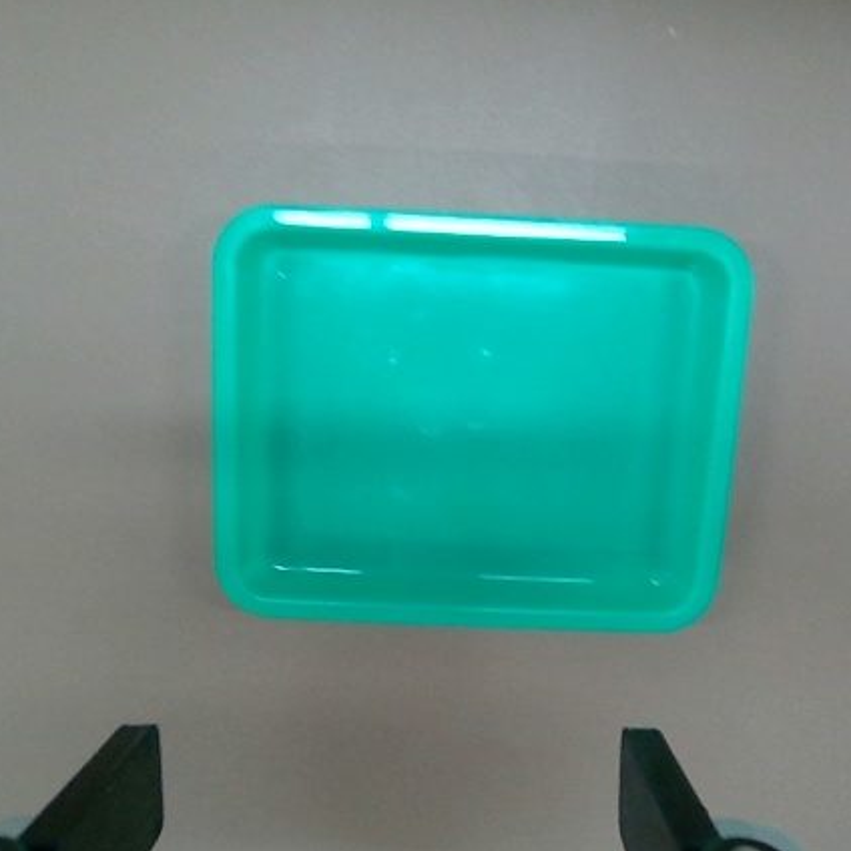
To face the green tray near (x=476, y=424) head-on, the hand should translate 3.3 cm to the right and 4.8 cm up.
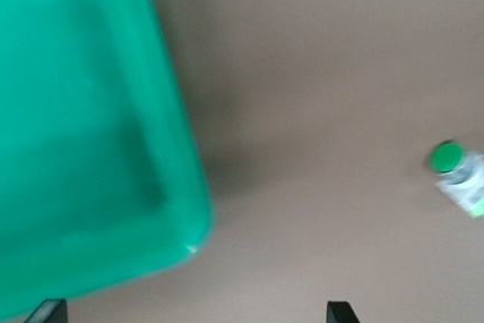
To face the green tray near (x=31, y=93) head-on, the hand should translate 10.2 cm to the left and 8.3 cm up.
